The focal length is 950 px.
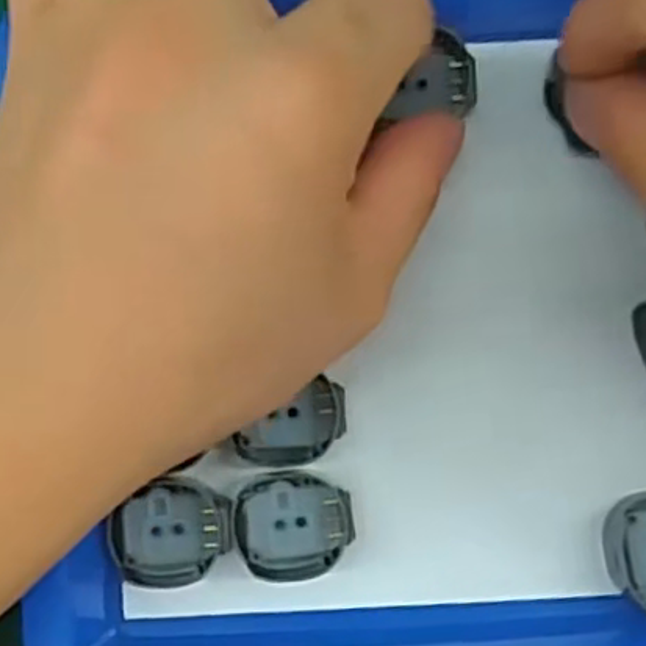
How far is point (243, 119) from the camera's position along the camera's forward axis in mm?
151

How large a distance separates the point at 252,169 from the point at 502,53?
0.339 feet

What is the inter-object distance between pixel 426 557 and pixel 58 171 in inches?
5.22

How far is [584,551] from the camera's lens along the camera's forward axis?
235 mm

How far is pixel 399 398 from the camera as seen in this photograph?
0.24 m

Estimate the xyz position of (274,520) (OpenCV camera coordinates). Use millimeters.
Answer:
(-12, 47, 225)

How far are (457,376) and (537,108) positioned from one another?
6.7 centimetres

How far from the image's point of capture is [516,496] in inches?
9.34

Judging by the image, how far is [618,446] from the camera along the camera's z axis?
0.770 ft

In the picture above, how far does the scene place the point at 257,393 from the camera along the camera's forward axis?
17.7cm

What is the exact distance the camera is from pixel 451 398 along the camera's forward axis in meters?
0.24

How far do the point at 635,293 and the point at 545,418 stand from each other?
0.04 m

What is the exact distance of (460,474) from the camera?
0.24 metres

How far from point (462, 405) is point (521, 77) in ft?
0.27

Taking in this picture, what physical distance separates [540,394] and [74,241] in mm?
127

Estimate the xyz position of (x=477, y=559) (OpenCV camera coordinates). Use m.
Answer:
(0.039, 0.059, 0.236)

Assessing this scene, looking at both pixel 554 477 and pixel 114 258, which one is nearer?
pixel 114 258

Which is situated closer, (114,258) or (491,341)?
(114,258)

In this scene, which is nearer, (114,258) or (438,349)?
(114,258)

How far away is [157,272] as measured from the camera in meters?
0.16

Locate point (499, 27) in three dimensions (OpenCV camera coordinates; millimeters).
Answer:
(45, -74, 245)
